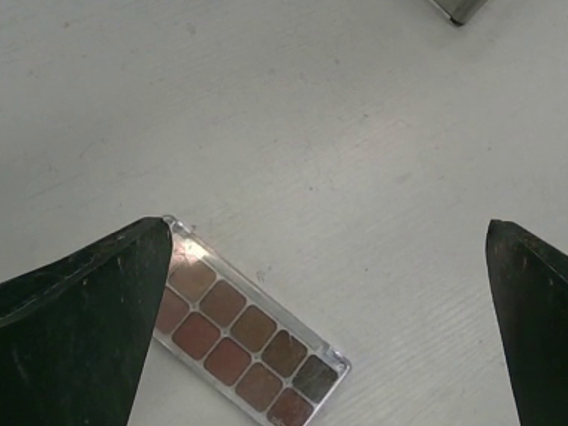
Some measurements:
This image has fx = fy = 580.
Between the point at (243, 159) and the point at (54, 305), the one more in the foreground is the point at (54, 305).
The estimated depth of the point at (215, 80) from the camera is 34 centimetres.
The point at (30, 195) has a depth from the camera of 32 centimetres.
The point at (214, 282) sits 32 centimetres from the camera.
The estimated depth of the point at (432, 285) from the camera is 34 centimetres.
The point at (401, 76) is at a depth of 36 centimetres.
